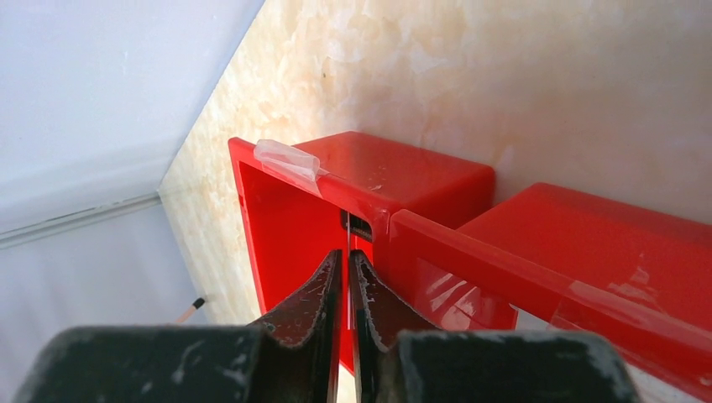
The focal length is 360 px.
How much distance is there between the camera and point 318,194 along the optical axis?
0.138 m

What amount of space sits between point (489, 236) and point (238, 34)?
29.8 cm

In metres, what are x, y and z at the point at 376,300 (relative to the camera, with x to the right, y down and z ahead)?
(0.005, 0.024, 0.090)

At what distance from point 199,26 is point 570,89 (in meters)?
0.273

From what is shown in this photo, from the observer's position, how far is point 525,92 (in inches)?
5.66

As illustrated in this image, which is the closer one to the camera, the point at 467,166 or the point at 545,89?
the point at 545,89

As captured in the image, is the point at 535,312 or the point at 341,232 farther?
the point at 341,232

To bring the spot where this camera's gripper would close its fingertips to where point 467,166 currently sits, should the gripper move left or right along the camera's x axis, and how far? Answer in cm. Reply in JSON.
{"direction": "right", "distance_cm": 5.4}

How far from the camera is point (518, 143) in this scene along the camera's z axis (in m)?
0.153

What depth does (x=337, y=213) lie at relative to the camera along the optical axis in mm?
236

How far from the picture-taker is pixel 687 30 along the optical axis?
0.104 m

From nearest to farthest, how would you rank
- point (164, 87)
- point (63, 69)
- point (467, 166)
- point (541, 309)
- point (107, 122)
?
point (541, 309)
point (467, 166)
point (63, 69)
point (164, 87)
point (107, 122)

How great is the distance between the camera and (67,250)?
83.7 cm

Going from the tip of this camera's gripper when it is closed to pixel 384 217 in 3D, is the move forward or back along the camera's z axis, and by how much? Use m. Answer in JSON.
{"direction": "back", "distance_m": 0.037}

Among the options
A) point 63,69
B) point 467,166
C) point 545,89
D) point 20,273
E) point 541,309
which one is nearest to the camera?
point 541,309

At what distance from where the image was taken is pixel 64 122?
0.368 m

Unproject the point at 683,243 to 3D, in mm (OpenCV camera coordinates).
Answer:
(92, 11, 101)

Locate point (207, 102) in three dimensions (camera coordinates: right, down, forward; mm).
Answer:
(-175, -120, 427)

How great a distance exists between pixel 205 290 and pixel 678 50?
869 mm

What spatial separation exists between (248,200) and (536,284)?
15.8cm

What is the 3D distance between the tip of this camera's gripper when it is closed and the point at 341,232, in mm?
95

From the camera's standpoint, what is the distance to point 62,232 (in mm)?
837

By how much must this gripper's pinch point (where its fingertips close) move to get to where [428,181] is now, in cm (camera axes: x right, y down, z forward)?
(3.3, -2.9, -0.4)

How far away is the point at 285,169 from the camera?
146 mm

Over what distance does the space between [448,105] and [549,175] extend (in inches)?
2.22

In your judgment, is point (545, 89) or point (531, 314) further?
point (545, 89)

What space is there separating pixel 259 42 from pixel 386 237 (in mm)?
245
